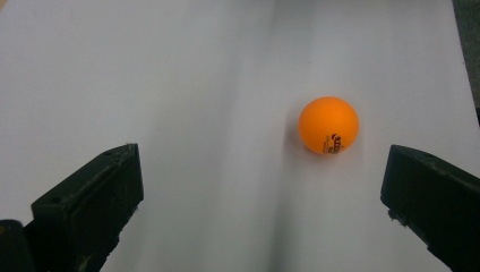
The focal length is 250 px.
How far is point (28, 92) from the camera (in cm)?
25.3
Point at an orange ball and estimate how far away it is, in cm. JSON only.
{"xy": [328, 122], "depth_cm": 15.5}
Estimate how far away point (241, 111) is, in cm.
20.6
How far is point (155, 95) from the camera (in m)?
0.227
